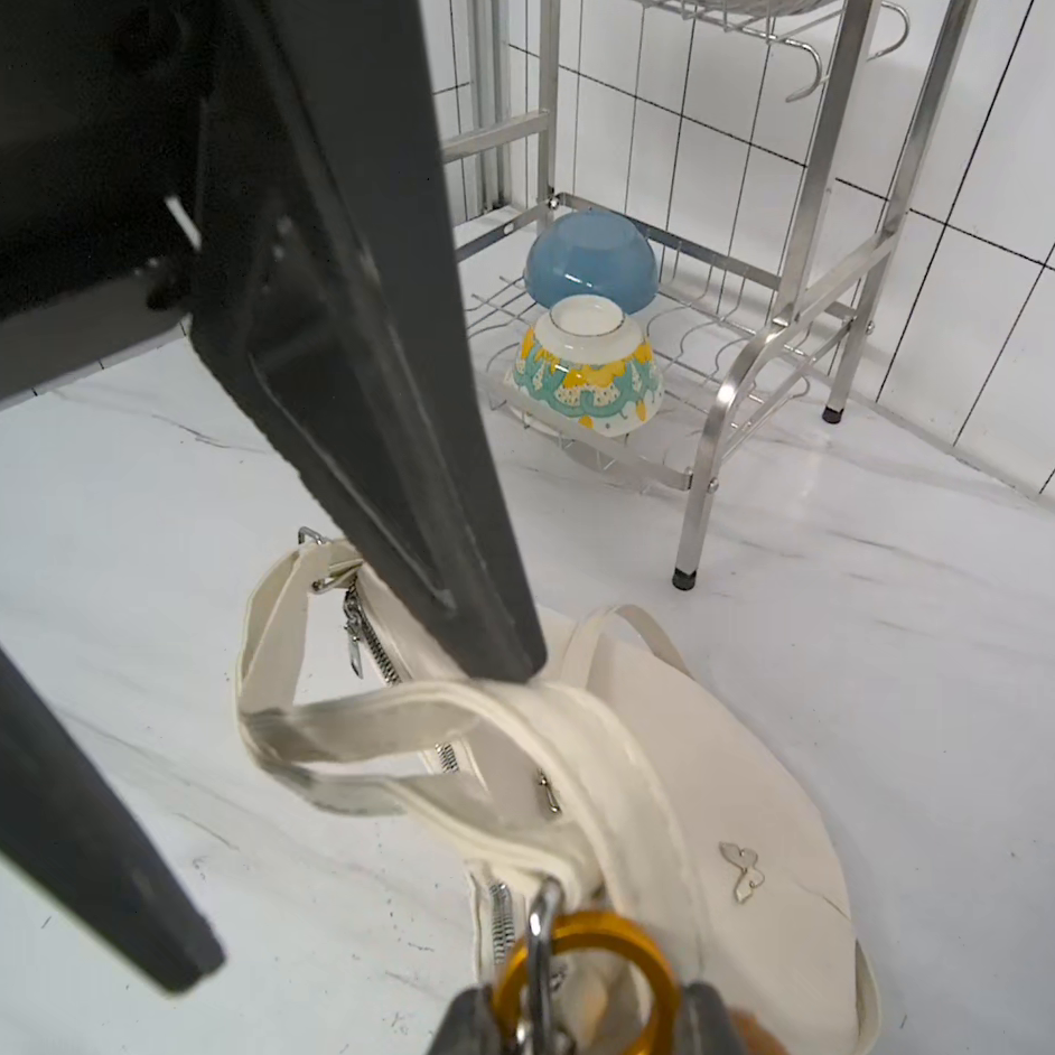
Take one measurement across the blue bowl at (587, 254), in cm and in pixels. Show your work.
Physical span ≈ 10.5 cm
Opposite edges: (528, 256), (657, 265)
Span in pixels = √((657 - 528)² + (265 - 256)²) = 129 px
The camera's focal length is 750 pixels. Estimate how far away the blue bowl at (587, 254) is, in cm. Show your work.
Depth = focal length · physical span / span in pixels = 750 · 10.5 / 129 = 61.0 cm
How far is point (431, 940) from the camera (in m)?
0.37
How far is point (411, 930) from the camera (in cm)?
37.2
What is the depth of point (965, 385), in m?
0.62
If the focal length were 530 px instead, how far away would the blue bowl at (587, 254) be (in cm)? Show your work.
Depth = focal length · physical span / span in pixels = 530 · 10.5 / 129 = 43.1 cm
